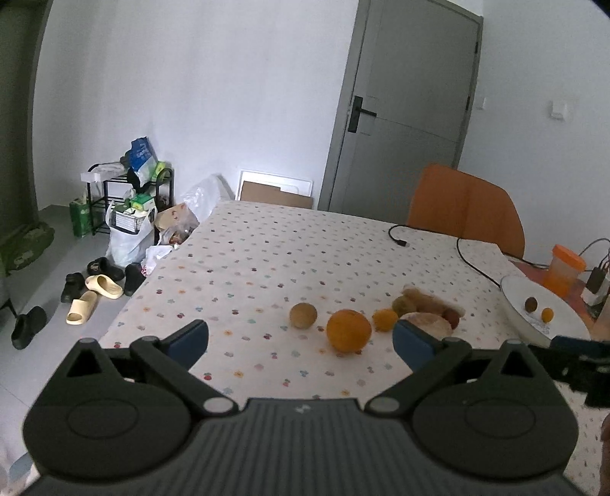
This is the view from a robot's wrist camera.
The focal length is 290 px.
* **farther from camera (the point at x=316, y=18 vs the point at x=126, y=189):** the point at x=126, y=189
* **sensor-to-point at x=259, y=171 distance:** 1.74m
* **spatial distance the point at x=458, y=96 to the point at x=514, y=321:** 1.79m
* **3D dist the point at x=95, y=155 to the point at x=316, y=18:** 1.81m
* **depth to the point at x=514, y=321:** 0.32m
* **lens-to-point at x=458, y=96 distance:** 1.47m
* **the point at x=386, y=92 distance from viewpoint:** 1.50m
* **lens-to-point at x=95, y=155 distance:** 1.62m
